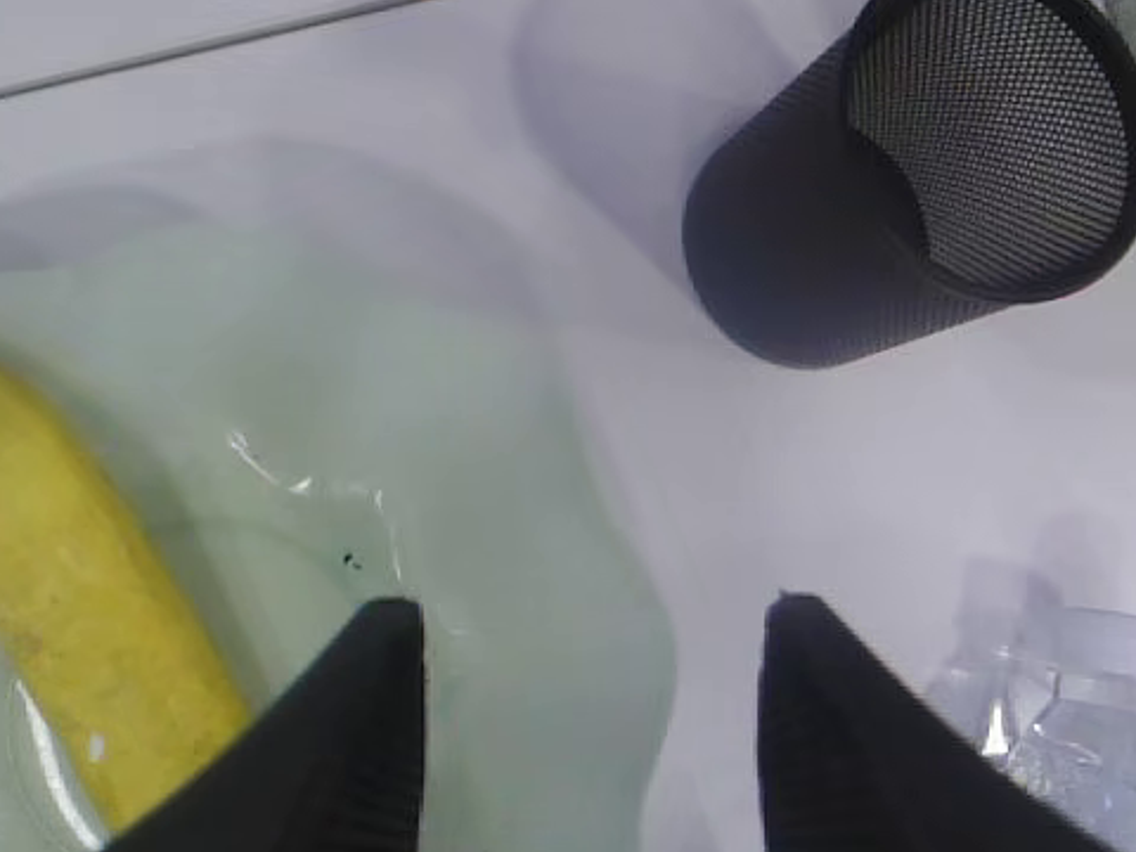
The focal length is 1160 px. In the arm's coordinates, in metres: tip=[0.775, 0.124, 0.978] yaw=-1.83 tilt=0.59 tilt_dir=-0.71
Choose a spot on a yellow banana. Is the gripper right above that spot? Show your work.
Yellow banana: at (112, 652)
Where the gripper would land: (378, 603)
Gap right in the picture ≈ -0.062 m
Gap up in the picture ≈ -0.008 m
Picture right, in the arm's axes = (cos(yaw), sin(yaw)) = (cos(-1.83), sin(-1.83)) = (-0.256, -0.967)
Picture up, in the arm's axes = (-sin(yaw), cos(yaw)) = (0.967, -0.256)
Move = gap right * picture right + gap up * picture up = -0.062 * (-0.256, -0.967) + (-0.008) * (0.967, -0.256) = (0.008, 0.062) m
Goal = tip + move = (0.775, 0.124) + (0.008, 0.062) = (0.783, 0.186) m
Distance to move = sqrt(0.008^2 + 0.062^2) = 0.063 m
Lined up (within 0.02 m)? 0.063 >= 0.02, so no
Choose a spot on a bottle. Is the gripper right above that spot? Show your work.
Bottle: at (1096, 756)
Where the gripper would land: (378, 603)
Gap right in the picture ≈ 0.224 m
Gap up in the picture ≈ -0.046 m
Picture right, in the arm's axes = (cos(yaw), sin(yaw)) = (cos(-1.83), sin(-1.83)) = (-0.256, -0.967)
Picture up, in the arm's axes = (-sin(yaw), cos(yaw)) = (0.967, -0.256)
Move = gap right * picture right + gap up * picture up = 0.224 * (-0.256, -0.967) + (-0.046) * (0.967, -0.256) = (-0.102, -0.205) m
Goal = tip + move = (0.775, 0.124) + (-0.102, -0.205) = (0.673, -0.081) m
Distance to move = sqrt((-0.102)^2 + (-0.205)^2) = 0.229 m
Lined up (within 0.02 m)? 0.229 >= 0.02, so no
